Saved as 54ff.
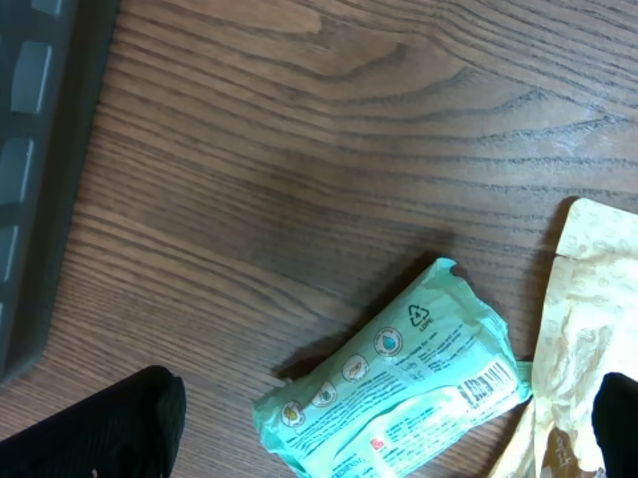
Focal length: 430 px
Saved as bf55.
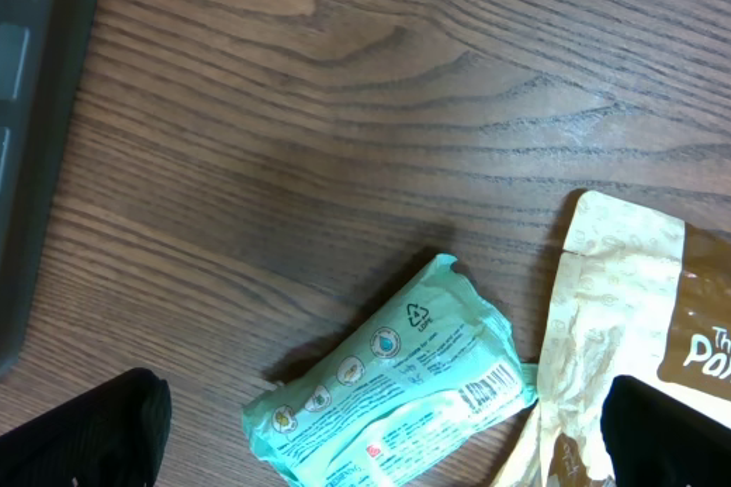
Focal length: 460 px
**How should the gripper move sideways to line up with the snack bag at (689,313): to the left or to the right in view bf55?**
right

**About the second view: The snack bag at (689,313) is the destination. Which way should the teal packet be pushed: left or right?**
right

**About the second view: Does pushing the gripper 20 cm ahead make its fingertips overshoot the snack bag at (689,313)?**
yes

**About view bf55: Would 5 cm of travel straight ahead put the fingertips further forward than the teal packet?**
no

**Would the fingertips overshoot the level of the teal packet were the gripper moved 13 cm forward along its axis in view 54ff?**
yes

